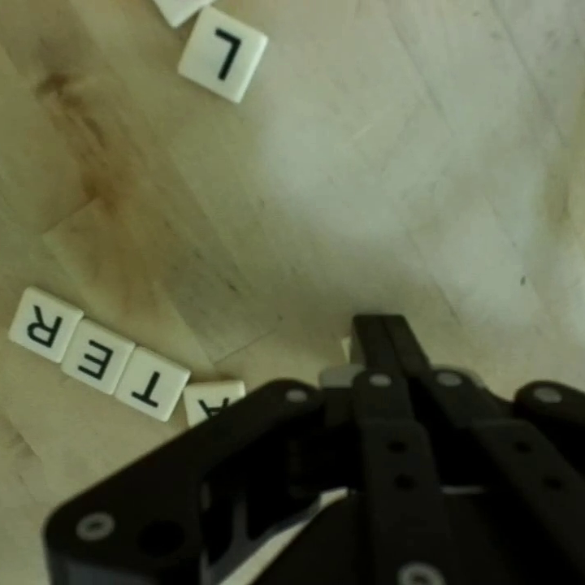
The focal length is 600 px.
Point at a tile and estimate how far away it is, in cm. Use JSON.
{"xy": [226, 45], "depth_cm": 15.7}
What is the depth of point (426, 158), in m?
0.162
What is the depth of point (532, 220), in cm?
16.3
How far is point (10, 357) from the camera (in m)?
0.192
